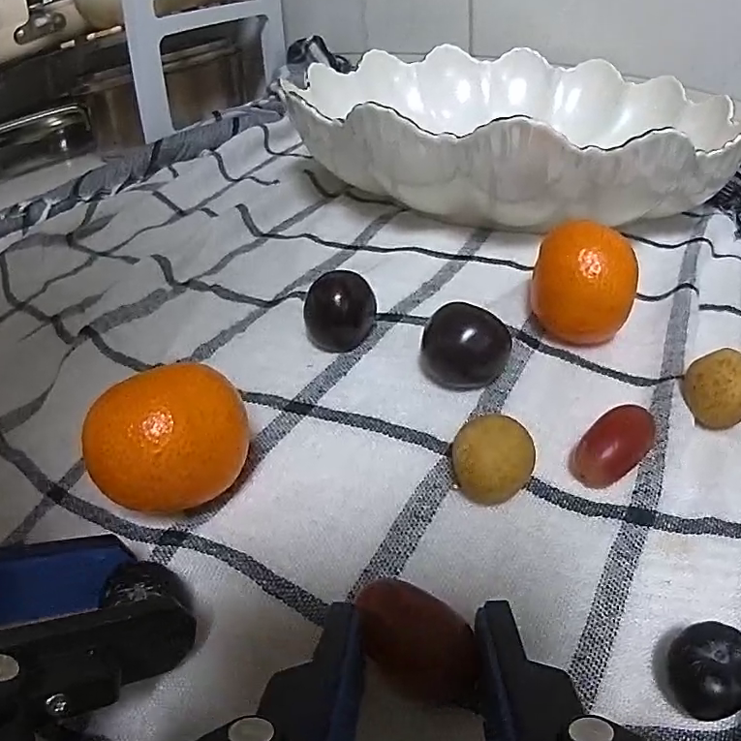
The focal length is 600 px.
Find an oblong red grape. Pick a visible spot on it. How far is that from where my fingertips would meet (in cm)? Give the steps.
Where the fingertips would meet: at (424, 622), depth ≈ 12.9 cm
Oblong red grape: at (411, 643), depth ≈ 11.3 cm
Forward = object depth - fingertip depth = 11.3 - 12.9 = -1.6 cm
Right of the fingertips ≈ -0.3 cm
Down from the fingertips ≈ 0.0 cm
Total distance = sqrt(forward^2 + right^2 + down^2) = sqrt((-1.6)^2 + (-0.3)^2 + 0.0^2) = 1.6 cm
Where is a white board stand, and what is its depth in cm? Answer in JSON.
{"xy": [202, 35], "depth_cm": 39.6}
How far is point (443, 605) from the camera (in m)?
0.120
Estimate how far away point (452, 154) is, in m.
0.226
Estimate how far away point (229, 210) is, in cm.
31.0
